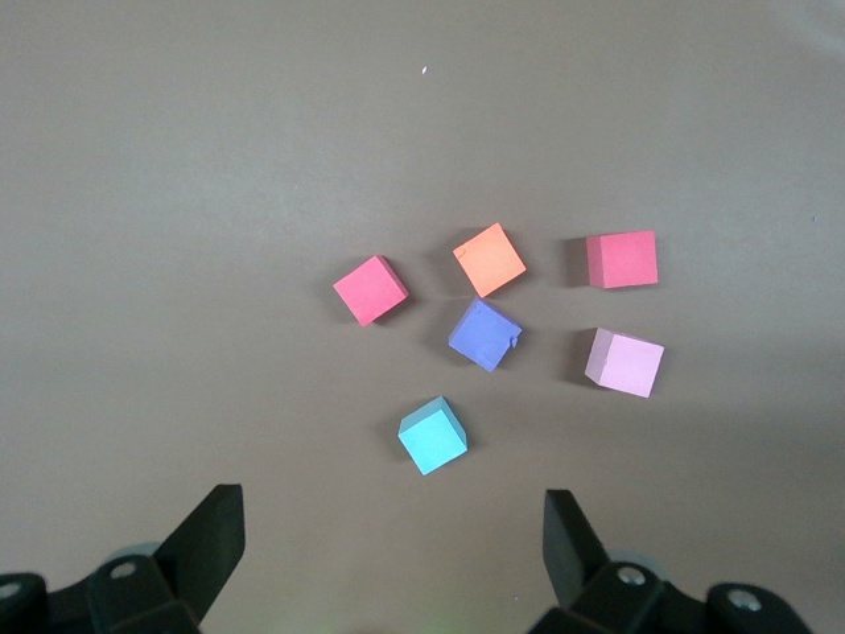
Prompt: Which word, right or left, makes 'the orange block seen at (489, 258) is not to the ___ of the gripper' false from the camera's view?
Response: right

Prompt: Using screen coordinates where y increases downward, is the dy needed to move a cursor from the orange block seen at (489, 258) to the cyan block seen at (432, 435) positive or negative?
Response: positive

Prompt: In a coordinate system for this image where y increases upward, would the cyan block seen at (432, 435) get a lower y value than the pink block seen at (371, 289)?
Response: yes

